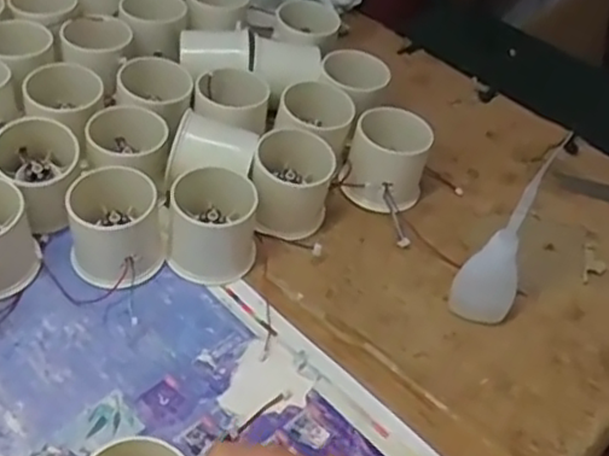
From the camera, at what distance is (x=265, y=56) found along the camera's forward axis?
0.520 m

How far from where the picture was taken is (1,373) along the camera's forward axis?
1.253 feet

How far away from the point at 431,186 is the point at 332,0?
240mm

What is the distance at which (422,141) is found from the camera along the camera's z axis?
485 mm

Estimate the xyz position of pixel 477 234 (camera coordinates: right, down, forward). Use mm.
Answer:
(115, 4, 498)

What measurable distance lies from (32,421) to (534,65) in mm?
561

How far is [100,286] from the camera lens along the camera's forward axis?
1.405ft

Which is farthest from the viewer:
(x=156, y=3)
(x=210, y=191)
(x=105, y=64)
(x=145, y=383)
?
(x=156, y=3)

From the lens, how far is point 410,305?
1.476 feet

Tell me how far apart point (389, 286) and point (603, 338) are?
0.129 meters

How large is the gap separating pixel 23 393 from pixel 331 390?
0.535 feet

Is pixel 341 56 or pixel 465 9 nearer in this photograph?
pixel 341 56

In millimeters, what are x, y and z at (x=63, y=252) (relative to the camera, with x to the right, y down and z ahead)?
(-147, 15, 438)

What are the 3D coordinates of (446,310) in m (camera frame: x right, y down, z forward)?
(0.085, 0.050, 0.451)

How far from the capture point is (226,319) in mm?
426

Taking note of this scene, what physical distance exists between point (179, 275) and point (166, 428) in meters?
0.101

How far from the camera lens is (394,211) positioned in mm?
495

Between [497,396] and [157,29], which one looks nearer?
[497,396]

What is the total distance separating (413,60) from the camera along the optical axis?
25.51 inches

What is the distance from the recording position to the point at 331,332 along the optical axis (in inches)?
16.90

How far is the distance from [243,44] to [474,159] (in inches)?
7.56

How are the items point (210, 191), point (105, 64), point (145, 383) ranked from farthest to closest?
point (105, 64) > point (210, 191) > point (145, 383)
